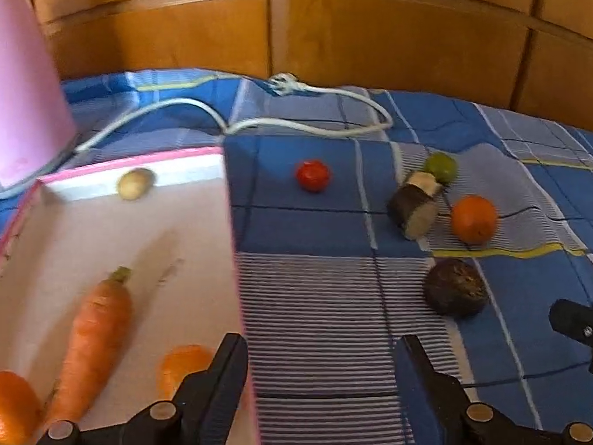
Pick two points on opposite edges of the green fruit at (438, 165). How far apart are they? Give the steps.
True size: about 3.3 cm
Edge pixels: (426, 158), (457, 177)
Apparent size = sqrt((457 - 426)^2 + (177 - 158)^2) = 36 px
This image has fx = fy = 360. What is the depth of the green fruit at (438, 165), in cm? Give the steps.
Depth = focal length * true size / apparent size = 360 * 3.3 / 36 = 33.0 cm
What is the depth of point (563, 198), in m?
0.328
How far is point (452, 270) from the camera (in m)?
0.217
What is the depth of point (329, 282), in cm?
23.3
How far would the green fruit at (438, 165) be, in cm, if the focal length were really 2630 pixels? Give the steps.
Depth = focal length * true size / apparent size = 2630 * 3.3 / 36 = 241.1 cm
